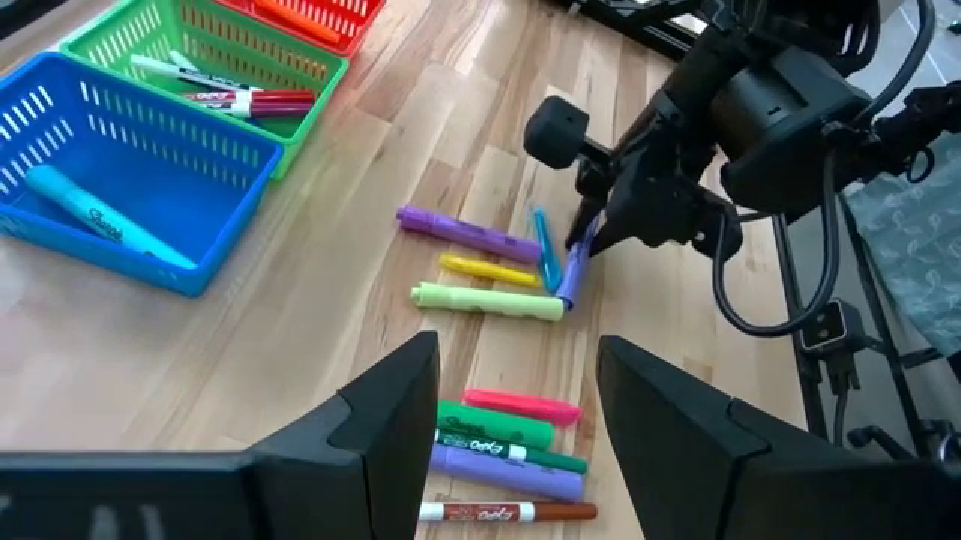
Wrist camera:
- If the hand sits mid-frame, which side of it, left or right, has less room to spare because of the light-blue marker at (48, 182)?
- left
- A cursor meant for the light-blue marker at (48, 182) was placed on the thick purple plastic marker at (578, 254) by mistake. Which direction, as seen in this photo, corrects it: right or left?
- left
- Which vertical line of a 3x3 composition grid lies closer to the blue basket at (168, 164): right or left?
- left
